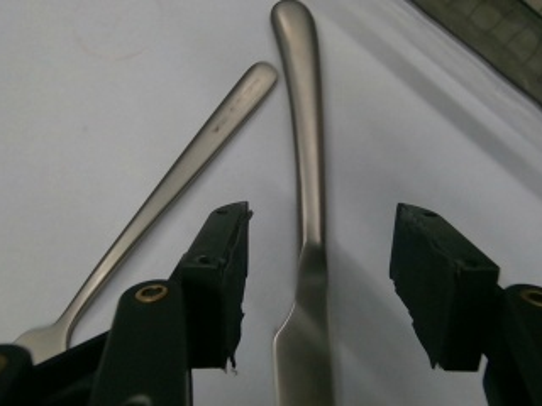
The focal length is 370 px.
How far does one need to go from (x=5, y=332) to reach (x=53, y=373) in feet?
0.328

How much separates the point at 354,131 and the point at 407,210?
0.200 feet

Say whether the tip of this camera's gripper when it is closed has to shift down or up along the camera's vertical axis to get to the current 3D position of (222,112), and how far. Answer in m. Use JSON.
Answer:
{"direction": "up", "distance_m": 0.043}

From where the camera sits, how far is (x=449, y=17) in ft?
0.488

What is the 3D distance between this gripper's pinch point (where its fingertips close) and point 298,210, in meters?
0.030

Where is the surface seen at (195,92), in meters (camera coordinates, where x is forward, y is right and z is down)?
(0.154, -0.031, -0.046)

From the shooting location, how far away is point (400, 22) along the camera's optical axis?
15.6 cm

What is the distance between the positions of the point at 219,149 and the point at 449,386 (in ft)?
0.398

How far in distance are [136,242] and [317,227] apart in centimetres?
6.9

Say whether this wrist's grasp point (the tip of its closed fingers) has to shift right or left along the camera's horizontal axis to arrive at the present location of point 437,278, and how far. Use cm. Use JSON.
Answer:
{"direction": "right", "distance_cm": 2.2}

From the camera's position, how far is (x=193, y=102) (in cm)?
15.3

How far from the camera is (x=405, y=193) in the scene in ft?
0.462

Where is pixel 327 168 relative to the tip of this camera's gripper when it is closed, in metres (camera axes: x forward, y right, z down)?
(0.032, 0.009, -0.020)

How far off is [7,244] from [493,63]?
0.676 feet

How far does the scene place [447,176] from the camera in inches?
5.56

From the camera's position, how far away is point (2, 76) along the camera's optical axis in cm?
16.0

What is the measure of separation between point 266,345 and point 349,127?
9.0 cm

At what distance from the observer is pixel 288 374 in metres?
0.130

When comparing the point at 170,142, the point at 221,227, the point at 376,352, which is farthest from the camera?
the point at 170,142

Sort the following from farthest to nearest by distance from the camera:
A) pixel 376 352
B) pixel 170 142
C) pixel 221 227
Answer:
1. pixel 170 142
2. pixel 376 352
3. pixel 221 227

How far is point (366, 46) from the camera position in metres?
0.154

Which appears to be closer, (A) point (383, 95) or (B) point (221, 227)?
(B) point (221, 227)

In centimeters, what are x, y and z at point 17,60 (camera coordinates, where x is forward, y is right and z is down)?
(16.1, -10.9, -6.2)

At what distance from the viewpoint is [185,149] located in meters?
0.149

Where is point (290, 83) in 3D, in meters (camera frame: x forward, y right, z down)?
(0.152, 0.008, -0.049)

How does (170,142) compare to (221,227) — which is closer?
(221,227)

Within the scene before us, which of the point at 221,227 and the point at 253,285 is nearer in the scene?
the point at 221,227
